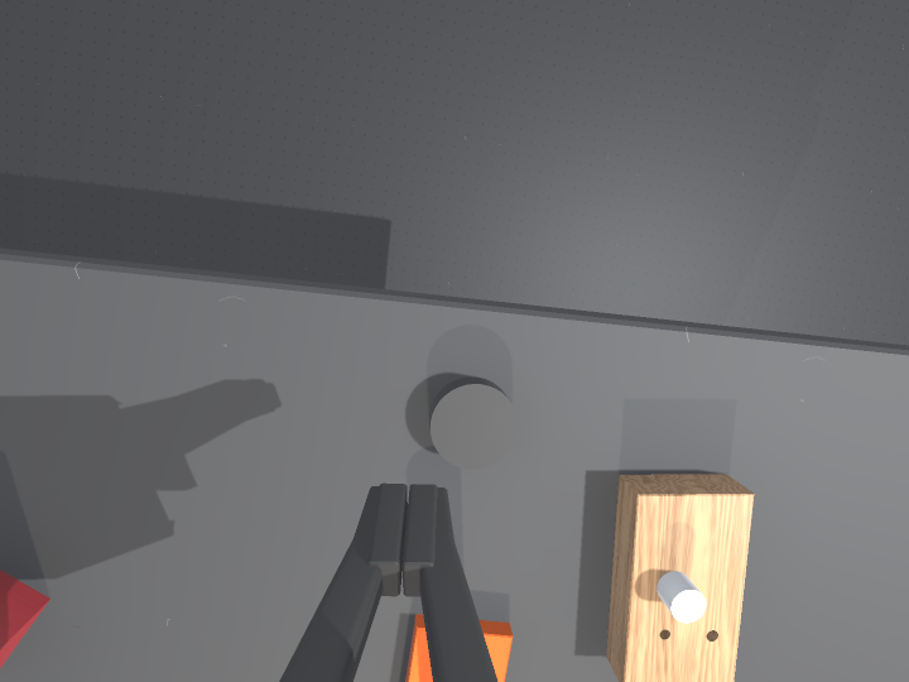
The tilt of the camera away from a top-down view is 10°.
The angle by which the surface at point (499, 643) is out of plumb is 89°.
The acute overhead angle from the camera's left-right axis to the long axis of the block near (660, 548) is 89°.
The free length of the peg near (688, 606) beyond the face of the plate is 1.3cm.
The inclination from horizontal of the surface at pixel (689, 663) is 0°.
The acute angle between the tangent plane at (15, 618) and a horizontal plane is 90°.
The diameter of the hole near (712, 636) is 0.5cm.
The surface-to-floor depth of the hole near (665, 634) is 0.4cm.
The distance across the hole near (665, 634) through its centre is 0.4cm.
